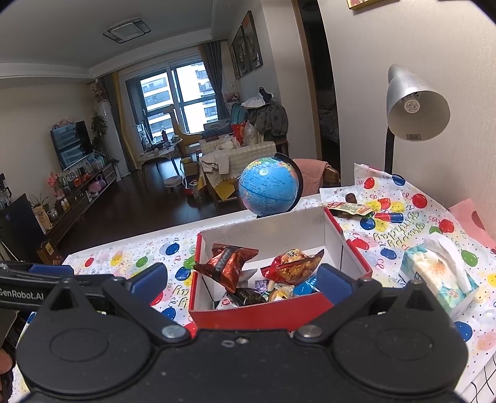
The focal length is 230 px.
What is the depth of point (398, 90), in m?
0.31
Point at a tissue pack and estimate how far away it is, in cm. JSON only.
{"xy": [421, 263], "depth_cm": 31.4}
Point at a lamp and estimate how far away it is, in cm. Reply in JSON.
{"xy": [417, 109], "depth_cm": 32.4}
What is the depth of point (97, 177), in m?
3.48
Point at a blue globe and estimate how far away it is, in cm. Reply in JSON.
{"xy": [269, 183], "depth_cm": 47.5}
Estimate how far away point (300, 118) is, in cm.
205.0
